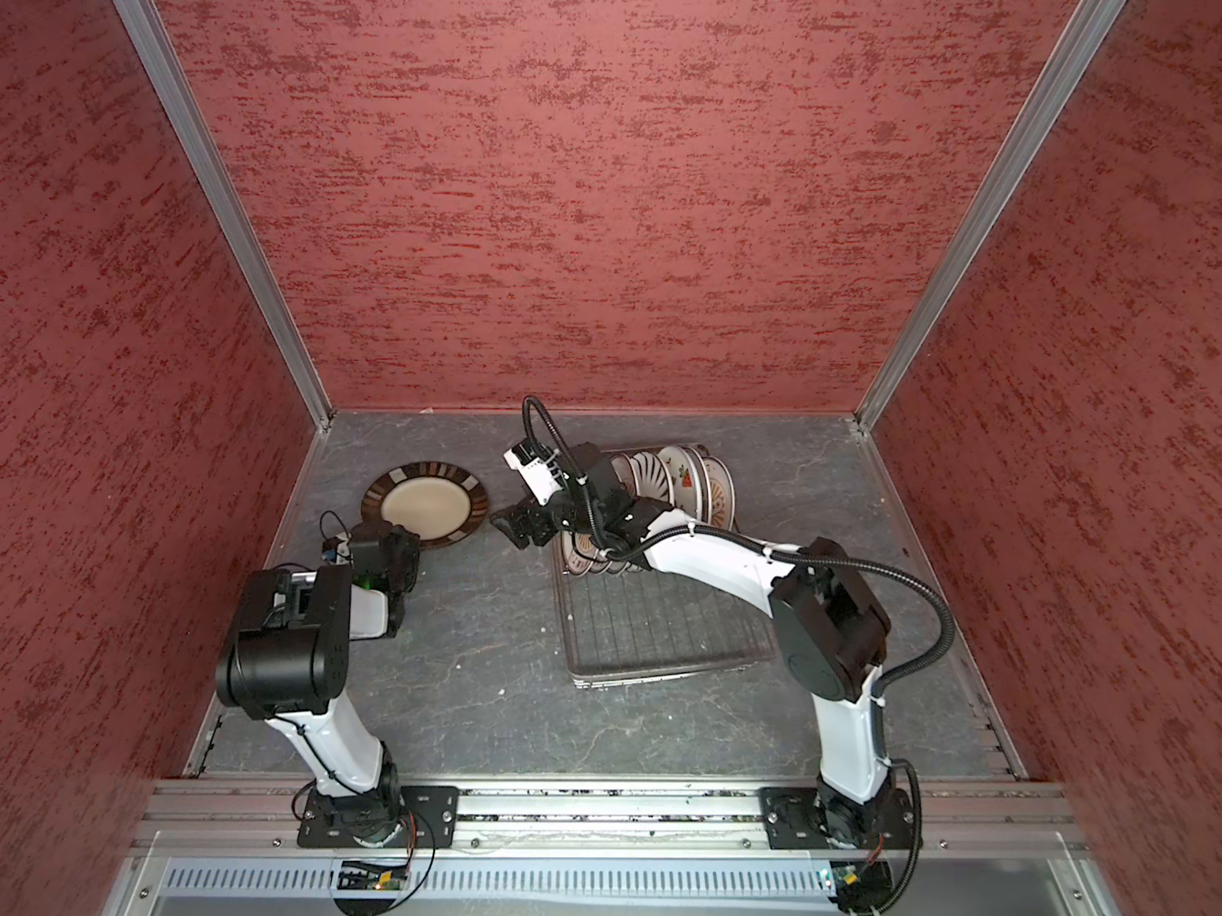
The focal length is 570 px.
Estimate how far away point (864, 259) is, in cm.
100.5
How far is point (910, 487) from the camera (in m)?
1.144
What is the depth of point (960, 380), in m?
1.003
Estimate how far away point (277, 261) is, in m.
1.012
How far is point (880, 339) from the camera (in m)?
1.147
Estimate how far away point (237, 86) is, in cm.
80.0
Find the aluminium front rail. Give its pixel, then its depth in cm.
(517, 836), 73.8 cm
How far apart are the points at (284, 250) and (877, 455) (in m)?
1.253
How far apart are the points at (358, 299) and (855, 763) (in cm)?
104.7
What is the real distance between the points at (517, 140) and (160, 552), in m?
0.769
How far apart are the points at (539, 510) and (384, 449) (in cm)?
52.9
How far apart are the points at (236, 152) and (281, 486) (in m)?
0.574
